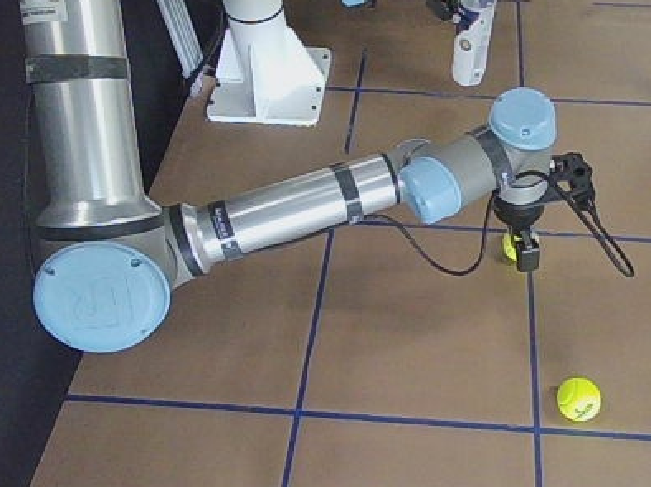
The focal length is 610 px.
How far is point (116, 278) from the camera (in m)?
0.579
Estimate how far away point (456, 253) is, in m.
1.207
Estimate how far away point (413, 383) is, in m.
1.053
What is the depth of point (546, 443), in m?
0.995
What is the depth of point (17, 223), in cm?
100.4
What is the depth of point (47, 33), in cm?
55.0
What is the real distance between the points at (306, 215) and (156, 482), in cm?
52.2
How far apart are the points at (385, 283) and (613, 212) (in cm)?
50.5
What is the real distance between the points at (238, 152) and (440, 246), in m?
0.509
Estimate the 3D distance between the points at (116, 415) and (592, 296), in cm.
86.5
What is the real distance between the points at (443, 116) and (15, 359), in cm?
97.6
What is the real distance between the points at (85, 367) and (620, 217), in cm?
105.6
